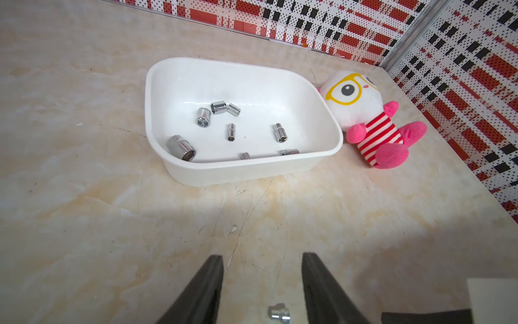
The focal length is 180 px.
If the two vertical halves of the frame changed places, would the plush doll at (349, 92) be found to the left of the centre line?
yes

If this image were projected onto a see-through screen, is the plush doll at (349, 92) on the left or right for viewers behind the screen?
left

